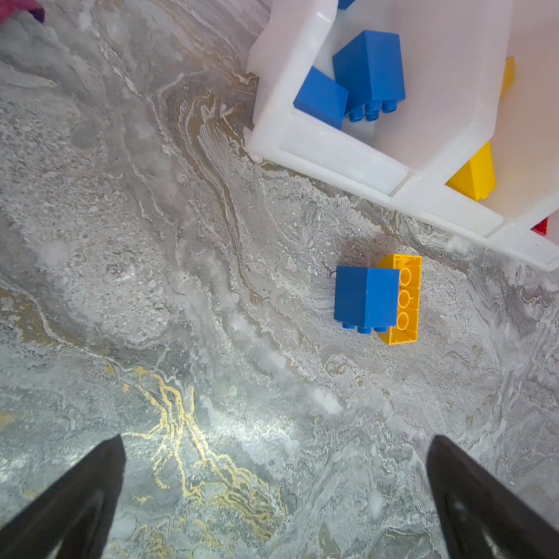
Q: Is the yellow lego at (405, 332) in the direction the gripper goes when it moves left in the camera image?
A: no
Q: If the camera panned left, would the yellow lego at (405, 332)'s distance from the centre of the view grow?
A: yes
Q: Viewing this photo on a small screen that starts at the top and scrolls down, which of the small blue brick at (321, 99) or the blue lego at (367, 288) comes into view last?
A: the blue lego
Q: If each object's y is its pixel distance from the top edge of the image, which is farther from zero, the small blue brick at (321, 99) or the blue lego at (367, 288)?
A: the blue lego
